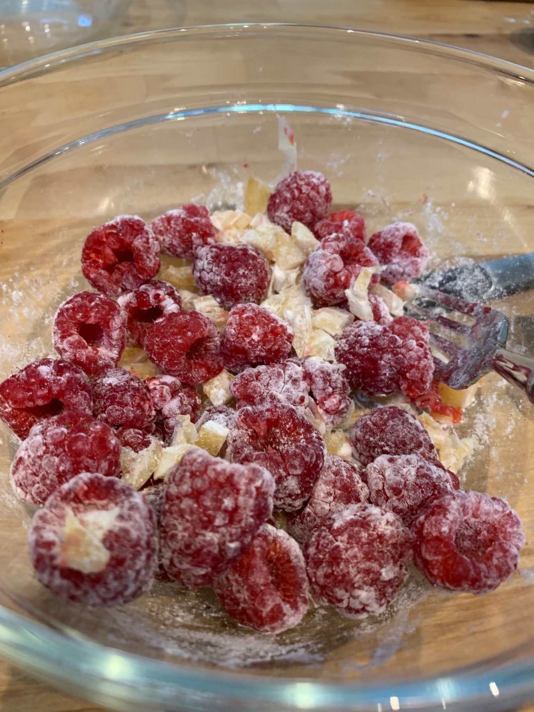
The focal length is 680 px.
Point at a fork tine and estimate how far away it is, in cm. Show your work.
Location: (450, 300)
Opposite edges: (417, 289), (484, 310)
Size in the image = sqrt((484 - 417)^2 + (310 - 289)^2) = 70 px
True size: about 1.9 cm
Depth = focal length * true size / size in the image = 680 * 1.9 / 70 = 18.5 cm
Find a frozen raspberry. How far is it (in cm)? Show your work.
Location: (211, 515)
Opposite edges: (179, 580), (237, 465)
Size in the image = sqrt((237 - 179)^2 + (580 - 465)^2) = 129 px
True size: about 2.4 cm
Depth = focal length * true size / size in the image = 680 * 2.4 / 129 = 12.7 cm
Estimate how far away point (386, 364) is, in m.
0.165
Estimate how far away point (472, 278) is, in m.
0.196
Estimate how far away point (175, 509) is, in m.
0.124
